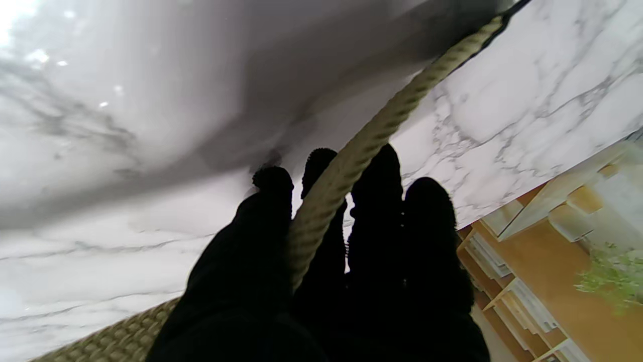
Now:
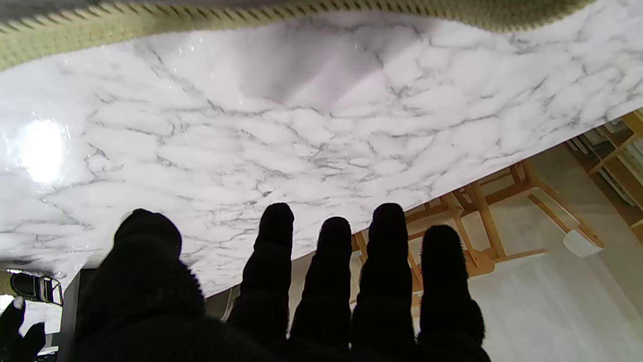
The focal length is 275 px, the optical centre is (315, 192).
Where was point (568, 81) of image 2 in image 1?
hidden
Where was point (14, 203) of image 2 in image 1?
out of view
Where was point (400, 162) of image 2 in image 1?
hidden
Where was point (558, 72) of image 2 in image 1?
hidden
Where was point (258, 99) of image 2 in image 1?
[57, 303]
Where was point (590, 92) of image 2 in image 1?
hidden
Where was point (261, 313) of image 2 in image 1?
on the gripper
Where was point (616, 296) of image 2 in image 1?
out of view
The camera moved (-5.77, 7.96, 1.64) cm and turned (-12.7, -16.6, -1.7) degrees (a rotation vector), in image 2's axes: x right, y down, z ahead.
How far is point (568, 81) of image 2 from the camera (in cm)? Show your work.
Match in image 1: hidden, so can't triangulate
Estimated depth ≈ 23.8 cm
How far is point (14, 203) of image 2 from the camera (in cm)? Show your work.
Match in image 1: out of view, so can't triangulate
Estimated depth ≈ 21.4 cm
